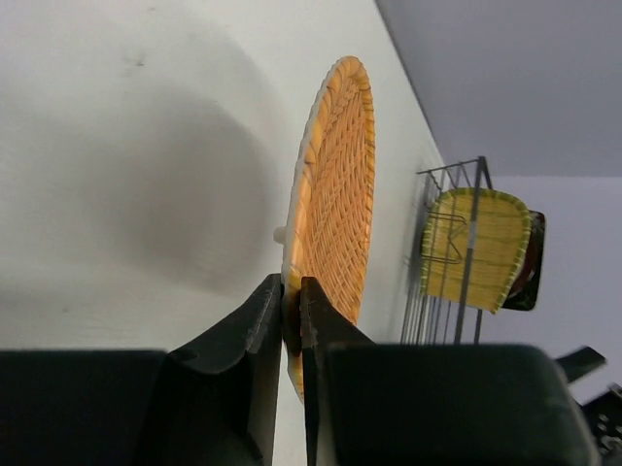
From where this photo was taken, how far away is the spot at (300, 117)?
36.0 cm.

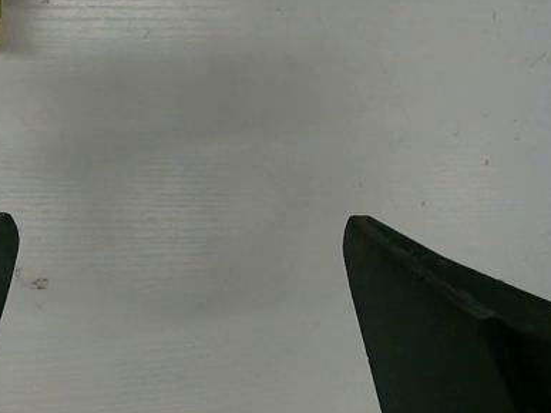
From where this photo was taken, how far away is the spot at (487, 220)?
31.0 cm.

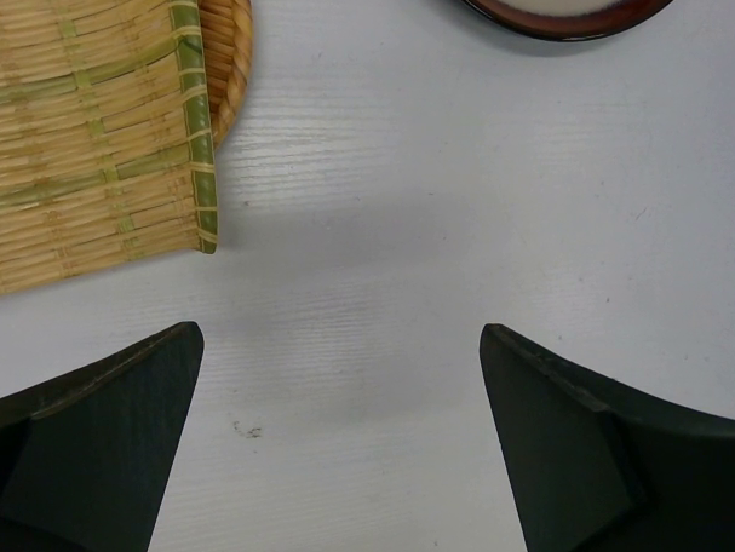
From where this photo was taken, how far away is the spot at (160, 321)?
24.7 cm.

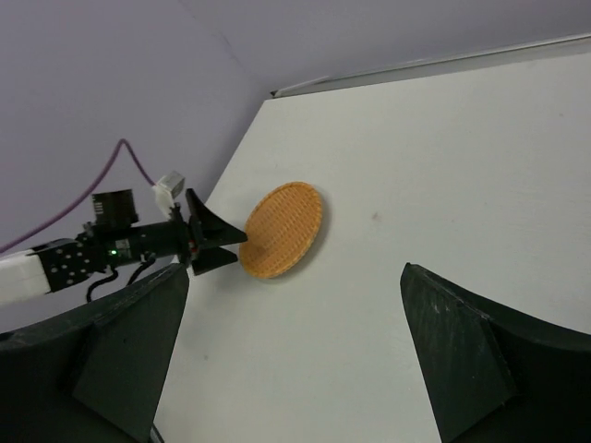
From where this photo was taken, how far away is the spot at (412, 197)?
48.2 cm.

